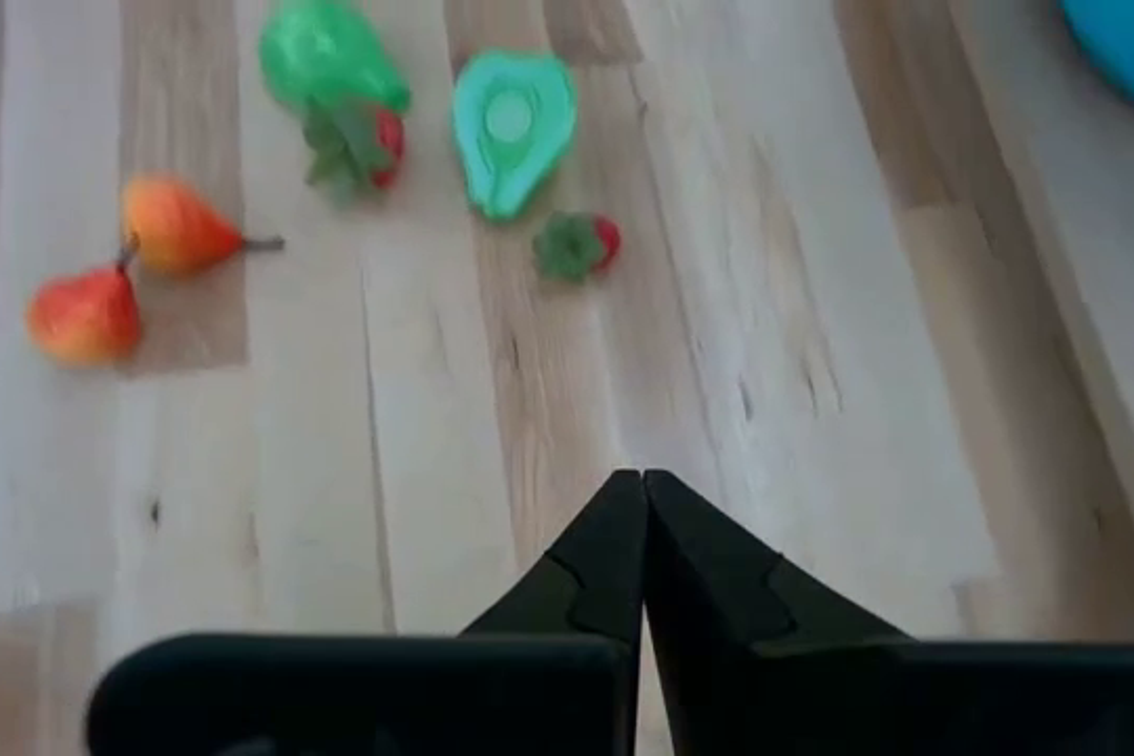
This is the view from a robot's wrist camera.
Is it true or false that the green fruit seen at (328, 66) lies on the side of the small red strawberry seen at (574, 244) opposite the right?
true
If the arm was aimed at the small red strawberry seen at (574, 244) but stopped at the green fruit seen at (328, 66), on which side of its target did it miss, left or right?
left
